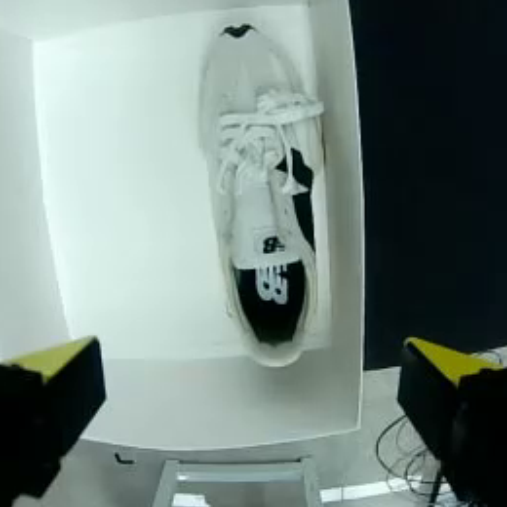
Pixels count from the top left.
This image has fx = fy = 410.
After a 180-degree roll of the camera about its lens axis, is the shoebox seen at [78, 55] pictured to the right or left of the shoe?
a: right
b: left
a
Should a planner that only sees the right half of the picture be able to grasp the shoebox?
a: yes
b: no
b
